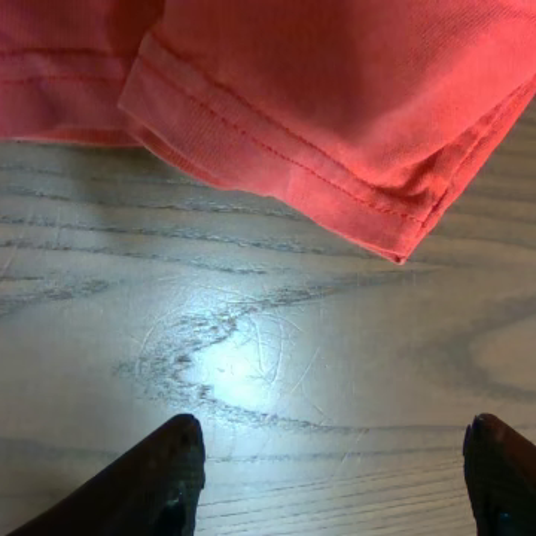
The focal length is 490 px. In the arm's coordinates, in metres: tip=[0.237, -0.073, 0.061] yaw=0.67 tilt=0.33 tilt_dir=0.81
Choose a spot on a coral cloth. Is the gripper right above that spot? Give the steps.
Coral cloth: pixel (335, 104)
Going straight down, the gripper lands at: (261, 285)
Gap right in the image ≈ 0.017 m
Gap up in the image ≈ 0.059 m
Image right, in the arm's axes = (cos(yaw), sin(yaw)) = (cos(0.67), sin(0.67)) = (0.784, 0.621)
Image up, in the arm's axes = (-sin(yaw), cos(yaw)) = (-0.621, 0.784)
Move = gap right × image right + gap up × image up = 0.017 × (0.784, 0.621) + 0.059 × (-0.621, 0.784) = (-0.023, 0.057) m
Target = tip + move = (0.237, -0.073) + (-0.023, 0.057) = (0.214, -0.016) m
Distance to move = √((-0.023)² + 0.057²) = 0.061 m
Lined up (within 0.02 m)? 0.061 ≥ 0.02, so no
